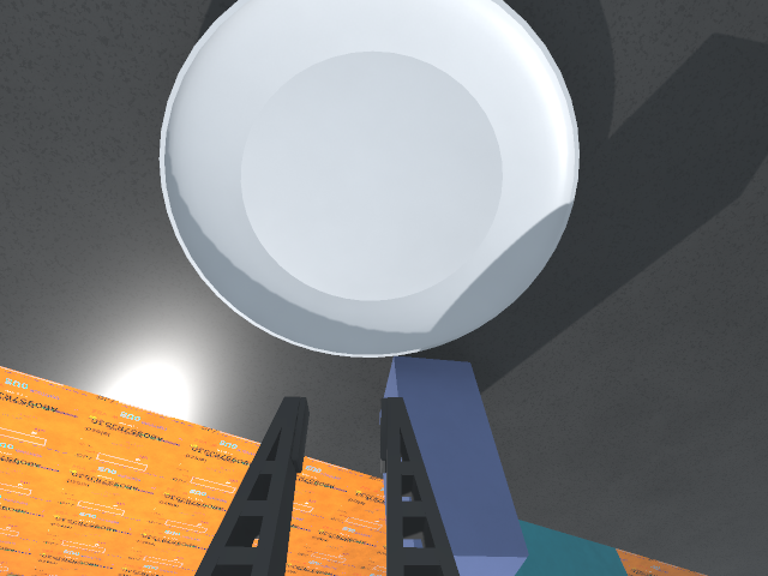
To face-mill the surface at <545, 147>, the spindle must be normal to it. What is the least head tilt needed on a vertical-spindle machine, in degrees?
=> 22
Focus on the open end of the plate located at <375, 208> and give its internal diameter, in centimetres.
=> 20.0
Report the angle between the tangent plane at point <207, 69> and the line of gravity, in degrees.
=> 59
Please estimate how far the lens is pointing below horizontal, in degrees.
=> 55
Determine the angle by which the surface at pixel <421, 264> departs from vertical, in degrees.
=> 90
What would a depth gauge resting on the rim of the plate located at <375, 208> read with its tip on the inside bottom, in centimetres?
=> 1.5
